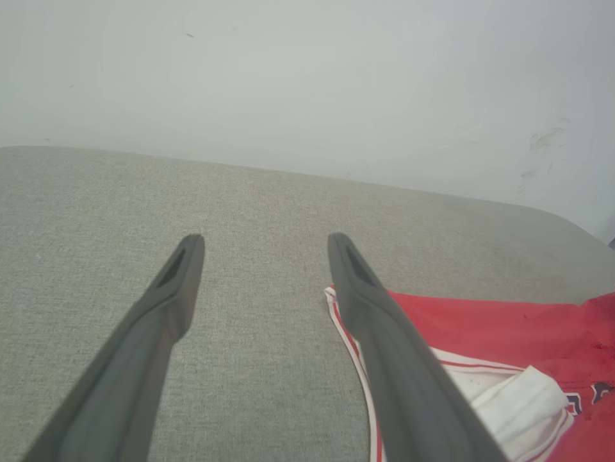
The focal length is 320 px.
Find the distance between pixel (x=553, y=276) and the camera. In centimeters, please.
about 43.3 cm
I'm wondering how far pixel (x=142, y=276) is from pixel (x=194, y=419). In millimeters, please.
about 125 mm
